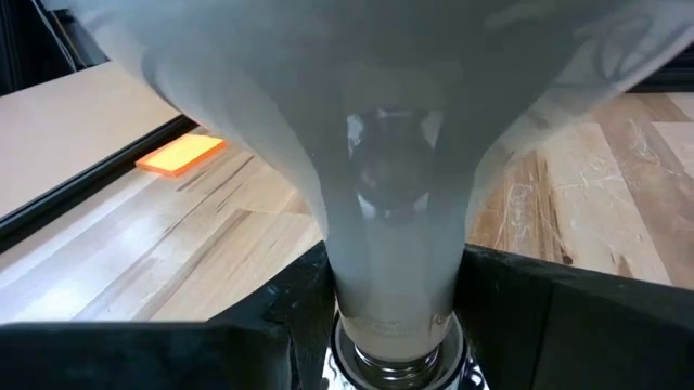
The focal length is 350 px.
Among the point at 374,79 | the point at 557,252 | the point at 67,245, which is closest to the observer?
the point at 374,79

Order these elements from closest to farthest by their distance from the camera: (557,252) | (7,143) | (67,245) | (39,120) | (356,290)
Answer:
(356,290)
(557,252)
(67,245)
(7,143)
(39,120)

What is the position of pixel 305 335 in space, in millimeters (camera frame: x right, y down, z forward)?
(-9, 27, 69)

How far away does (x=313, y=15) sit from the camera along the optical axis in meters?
0.045

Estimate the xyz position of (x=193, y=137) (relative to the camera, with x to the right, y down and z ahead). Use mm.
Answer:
(-202, -80, 450)

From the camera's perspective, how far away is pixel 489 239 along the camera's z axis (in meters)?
0.237

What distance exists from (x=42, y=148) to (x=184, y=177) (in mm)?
317

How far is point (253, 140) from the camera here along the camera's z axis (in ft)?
0.211

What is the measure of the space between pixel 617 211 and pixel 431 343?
0.724 ft

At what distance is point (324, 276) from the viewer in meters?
0.083

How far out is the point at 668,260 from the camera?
203mm

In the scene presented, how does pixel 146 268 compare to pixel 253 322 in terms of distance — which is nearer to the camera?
pixel 253 322

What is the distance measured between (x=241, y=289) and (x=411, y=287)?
17.5 centimetres

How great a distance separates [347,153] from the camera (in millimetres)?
61

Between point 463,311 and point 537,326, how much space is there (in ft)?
0.085

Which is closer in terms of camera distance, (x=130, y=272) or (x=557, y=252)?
(x=557, y=252)

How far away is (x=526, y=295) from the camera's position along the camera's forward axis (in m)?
0.069

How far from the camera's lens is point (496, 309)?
0.079 metres

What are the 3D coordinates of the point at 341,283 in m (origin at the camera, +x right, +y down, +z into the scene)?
(-0.002, 0.021, 0.088)

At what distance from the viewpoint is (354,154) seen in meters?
0.060

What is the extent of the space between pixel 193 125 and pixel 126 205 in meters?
0.187

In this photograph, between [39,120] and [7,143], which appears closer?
[7,143]

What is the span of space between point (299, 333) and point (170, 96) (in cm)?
4.8
